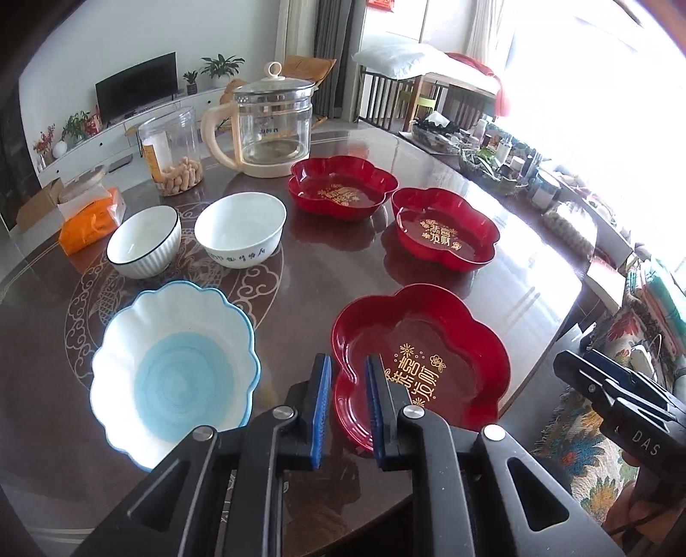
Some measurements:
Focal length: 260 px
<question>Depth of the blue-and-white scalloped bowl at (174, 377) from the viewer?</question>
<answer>The camera is 8.1 in from the blue-and-white scalloped bowl at (174, 377).</answer>
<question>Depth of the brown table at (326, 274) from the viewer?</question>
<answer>The camera is 12.4 in from the brown table at (326, 274).</answer>
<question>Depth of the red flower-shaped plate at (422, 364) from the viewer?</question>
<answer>The camera is 9.8 in from the red flower-shaped plate at (422, 364).</answer>
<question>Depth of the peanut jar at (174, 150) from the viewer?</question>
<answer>The camera is 13.4 in from the peanut jar at (174, 150).</answer>
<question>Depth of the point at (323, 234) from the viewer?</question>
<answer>The camera is 14.2 in from the point at (323, 234).</answer>
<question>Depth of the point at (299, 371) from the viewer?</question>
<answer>The camera is 9.5 in from the point at (299, 371).</answer>
